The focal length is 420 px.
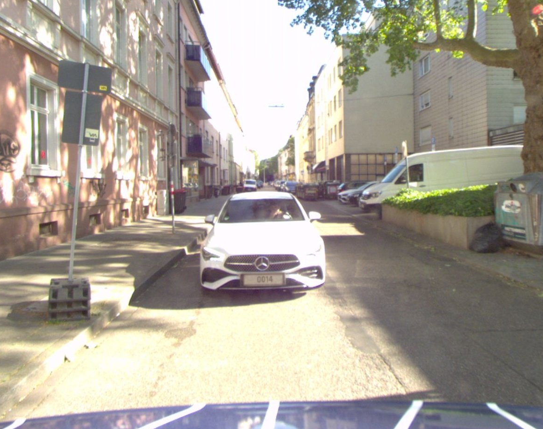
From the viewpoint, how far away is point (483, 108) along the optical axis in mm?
24252

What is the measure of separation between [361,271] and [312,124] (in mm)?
52869

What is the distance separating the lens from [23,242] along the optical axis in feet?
27.0

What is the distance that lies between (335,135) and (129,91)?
2824 cm

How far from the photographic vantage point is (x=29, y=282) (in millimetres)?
6714

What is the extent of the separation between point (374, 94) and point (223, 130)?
60.4ft

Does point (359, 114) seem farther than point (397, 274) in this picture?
Yes

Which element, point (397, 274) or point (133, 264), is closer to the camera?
point (397, 274)

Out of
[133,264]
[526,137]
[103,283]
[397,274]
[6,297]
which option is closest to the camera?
[6,297]

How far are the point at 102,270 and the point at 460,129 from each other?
2576cm

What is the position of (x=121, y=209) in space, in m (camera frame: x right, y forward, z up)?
(-4.84, 13.73, 0.20)

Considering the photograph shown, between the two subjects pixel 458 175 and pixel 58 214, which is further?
pixel 458 175

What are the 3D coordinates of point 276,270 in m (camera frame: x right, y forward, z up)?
(0.07, 5.82, -0.75)

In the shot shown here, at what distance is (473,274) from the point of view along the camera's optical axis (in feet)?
25.9

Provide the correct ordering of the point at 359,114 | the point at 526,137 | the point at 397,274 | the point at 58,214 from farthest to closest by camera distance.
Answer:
1. the point at 359,114
2. the point at 526,137
3. the point at 58,214
4. the point at 397,274

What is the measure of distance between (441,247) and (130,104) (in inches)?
424

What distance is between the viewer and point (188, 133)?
26.1 metres

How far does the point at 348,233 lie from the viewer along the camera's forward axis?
1382 centimetres

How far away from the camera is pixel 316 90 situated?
53.8 metres

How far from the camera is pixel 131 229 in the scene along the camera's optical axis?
547 inches

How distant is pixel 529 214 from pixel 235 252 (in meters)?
5.79

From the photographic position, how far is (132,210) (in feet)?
48.5

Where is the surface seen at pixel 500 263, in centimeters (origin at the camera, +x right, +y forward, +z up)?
(456, 845, -95)
